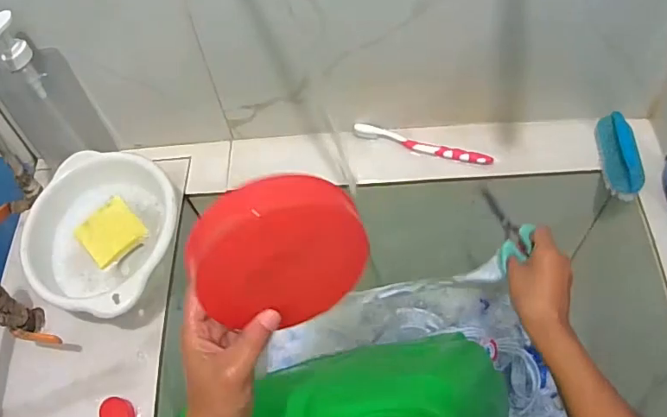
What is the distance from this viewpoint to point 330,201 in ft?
1.144

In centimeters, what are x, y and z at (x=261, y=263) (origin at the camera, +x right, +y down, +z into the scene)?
(-4.7, 3.6, 34.3)

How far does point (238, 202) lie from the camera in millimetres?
332

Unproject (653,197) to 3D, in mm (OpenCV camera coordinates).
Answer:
(412, -10, 599)

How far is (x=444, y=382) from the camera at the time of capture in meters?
0.499

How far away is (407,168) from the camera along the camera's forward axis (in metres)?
0.654

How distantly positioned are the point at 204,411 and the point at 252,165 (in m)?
0.381

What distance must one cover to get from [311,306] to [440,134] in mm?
378

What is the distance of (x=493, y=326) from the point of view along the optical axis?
0.899 m

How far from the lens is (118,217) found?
0.619 meters

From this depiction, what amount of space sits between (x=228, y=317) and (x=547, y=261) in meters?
0.321

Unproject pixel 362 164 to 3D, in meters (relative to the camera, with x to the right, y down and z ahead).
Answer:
(0.036, -0.054, 0.665)

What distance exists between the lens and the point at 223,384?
35.3cm

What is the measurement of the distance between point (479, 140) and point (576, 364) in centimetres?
33.5

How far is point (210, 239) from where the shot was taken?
33.1 centimetres

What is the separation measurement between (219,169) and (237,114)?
0.249 ft

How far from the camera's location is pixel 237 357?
0.357 m
